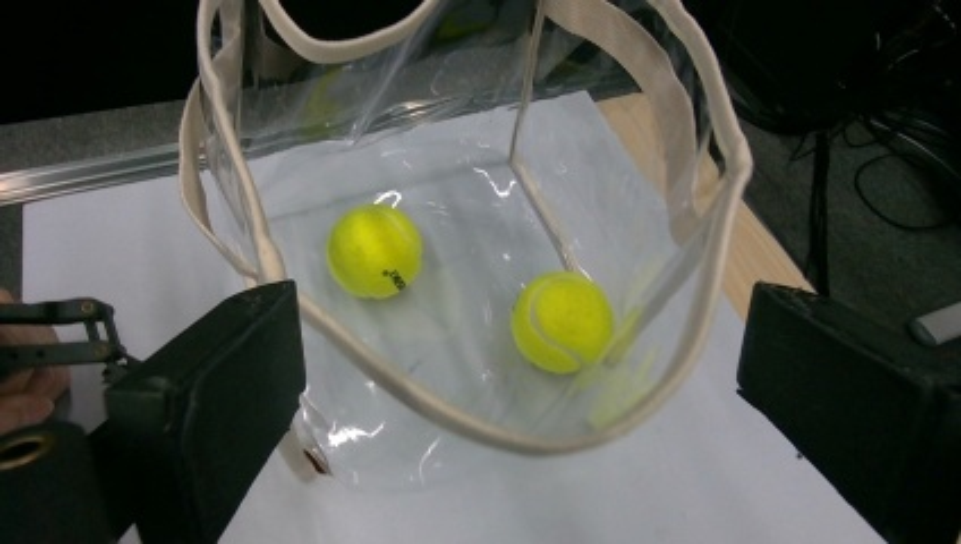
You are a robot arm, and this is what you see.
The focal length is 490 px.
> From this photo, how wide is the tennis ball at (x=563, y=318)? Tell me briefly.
Looks like 2.3 inches.
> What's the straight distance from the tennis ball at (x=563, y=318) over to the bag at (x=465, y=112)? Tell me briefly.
I get 9.9 inches.
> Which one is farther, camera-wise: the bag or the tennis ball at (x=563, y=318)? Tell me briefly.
The bag is the more distant one.
